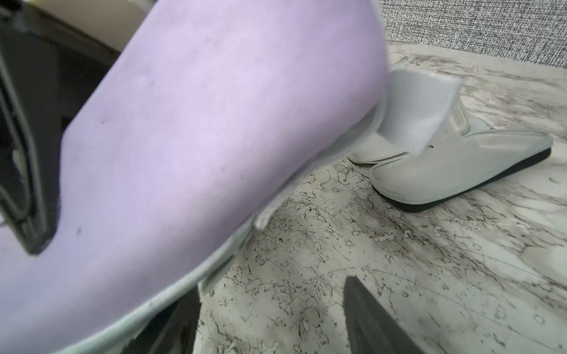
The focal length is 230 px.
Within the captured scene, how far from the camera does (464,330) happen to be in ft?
0.595

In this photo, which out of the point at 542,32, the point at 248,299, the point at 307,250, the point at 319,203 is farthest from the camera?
the point at 542,32

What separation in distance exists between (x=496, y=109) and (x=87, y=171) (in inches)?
19.71

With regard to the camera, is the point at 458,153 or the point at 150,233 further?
the point at 458,153

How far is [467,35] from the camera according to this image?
20.05 inches

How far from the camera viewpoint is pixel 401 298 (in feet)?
0.657

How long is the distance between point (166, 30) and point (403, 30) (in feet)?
2.424

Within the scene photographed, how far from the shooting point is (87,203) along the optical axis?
0.240 feet

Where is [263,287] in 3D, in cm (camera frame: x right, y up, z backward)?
(-1.9, -9.6, -22.2)

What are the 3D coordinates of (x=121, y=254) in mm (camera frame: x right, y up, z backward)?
(-46, -20, -64)

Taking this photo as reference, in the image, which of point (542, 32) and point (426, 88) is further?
point (542, 32)

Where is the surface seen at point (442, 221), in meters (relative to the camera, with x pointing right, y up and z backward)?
(0.159, -0.041, -0.241)

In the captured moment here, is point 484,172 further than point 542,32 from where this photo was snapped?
No

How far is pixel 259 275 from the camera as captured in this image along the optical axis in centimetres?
23.0

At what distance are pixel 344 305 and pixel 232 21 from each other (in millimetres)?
108

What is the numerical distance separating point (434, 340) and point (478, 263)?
0.077 m

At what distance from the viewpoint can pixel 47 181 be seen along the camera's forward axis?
0.261 ft

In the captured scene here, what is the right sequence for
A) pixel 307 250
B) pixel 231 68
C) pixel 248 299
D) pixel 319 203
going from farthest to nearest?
pixel 319 203 → pixel 307 250 → pixel 248 299 → pixel 231 68

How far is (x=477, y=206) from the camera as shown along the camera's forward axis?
0.248 metres

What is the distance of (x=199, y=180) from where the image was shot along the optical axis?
60 mm

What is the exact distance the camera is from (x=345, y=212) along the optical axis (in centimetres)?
26.7

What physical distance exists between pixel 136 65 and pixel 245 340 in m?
0.201

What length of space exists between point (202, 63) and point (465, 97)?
1.598 ft
